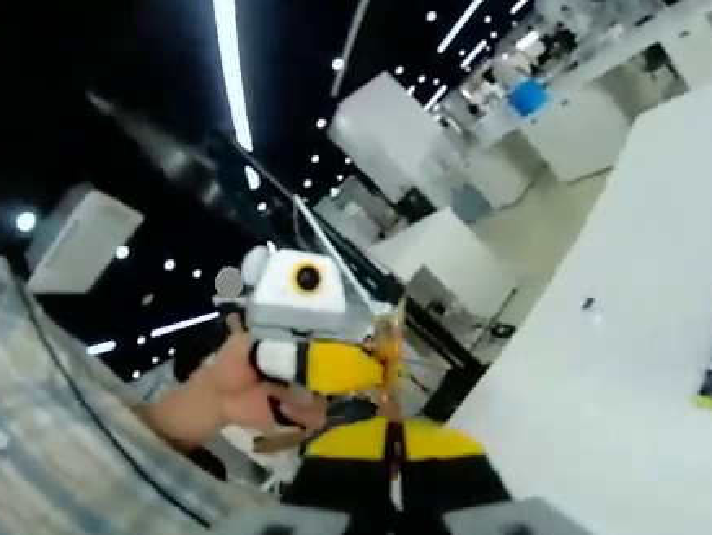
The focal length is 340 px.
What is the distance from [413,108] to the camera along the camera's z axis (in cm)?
436.0

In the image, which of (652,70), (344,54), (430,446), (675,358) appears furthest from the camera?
(344,54)

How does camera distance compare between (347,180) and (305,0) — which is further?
(347,180)

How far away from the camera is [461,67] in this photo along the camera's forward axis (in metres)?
4.670

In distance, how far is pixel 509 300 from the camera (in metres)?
2.030

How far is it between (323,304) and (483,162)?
11.260 feet

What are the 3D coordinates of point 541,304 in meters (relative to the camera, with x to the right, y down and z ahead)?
(0.319, 0.064, 0.524)

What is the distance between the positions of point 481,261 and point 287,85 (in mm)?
2920

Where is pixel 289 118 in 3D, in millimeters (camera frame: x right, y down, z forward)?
(-903, -1915, 4066)

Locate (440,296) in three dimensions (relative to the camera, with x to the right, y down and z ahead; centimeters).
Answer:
(52.0, 17.7, 205.5)

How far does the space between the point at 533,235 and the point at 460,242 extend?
0.898 meters

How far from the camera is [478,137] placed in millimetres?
3130

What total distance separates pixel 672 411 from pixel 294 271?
367 mm

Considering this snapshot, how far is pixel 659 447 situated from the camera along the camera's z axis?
17.7 cm

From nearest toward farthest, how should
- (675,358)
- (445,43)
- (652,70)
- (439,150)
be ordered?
(675,358) → (652,70) → (439,150) → (445,43)

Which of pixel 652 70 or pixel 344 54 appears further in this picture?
pixel 344 54

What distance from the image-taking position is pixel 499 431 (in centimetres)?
38.2

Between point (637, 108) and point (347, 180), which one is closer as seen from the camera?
point (637, 108)

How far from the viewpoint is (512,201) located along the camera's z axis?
332.9cm

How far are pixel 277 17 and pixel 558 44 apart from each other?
13.867 ft

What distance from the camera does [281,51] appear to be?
2815 millimetres

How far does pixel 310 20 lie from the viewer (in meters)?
2.631

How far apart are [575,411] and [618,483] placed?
0.388 ft
